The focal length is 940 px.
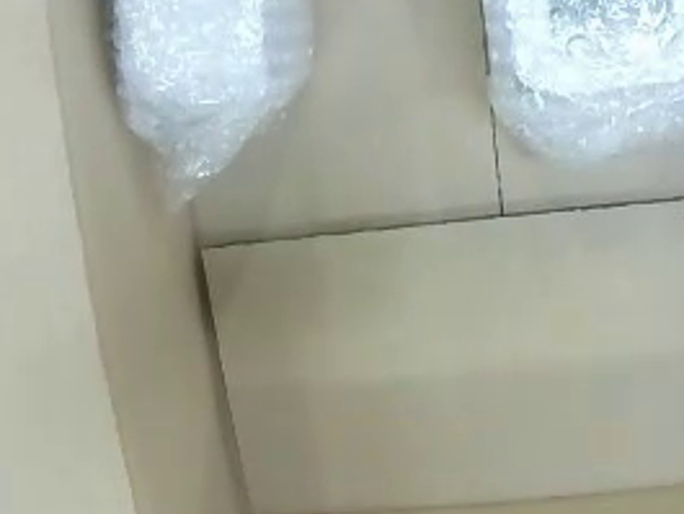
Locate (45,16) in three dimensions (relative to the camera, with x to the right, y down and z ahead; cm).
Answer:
(-8.7, -7.0, 25.9)

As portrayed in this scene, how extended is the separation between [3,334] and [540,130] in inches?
7.51

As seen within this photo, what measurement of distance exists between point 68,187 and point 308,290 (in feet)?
0.457

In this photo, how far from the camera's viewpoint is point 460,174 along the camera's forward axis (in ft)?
1.202

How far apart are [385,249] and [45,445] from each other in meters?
0.156

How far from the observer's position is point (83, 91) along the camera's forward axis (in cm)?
28.2

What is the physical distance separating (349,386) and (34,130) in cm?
18.3

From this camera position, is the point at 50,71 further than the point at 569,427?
No

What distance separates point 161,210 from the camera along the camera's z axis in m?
0.349

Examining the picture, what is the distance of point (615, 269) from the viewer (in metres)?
0.368

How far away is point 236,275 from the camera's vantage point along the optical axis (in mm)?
386

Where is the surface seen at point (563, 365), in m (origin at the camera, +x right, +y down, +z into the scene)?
(0.092, 0.045, 0.378)

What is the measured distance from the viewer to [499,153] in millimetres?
360

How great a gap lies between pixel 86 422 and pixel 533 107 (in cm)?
17.9

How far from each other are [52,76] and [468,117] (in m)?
0.166

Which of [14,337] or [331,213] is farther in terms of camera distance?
[331,213]

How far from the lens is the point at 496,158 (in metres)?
0.363

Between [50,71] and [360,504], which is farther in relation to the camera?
[360,504]

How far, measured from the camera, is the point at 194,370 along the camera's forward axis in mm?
365

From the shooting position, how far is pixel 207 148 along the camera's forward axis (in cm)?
31.5

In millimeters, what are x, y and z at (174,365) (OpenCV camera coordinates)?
(-63, 40, 345)
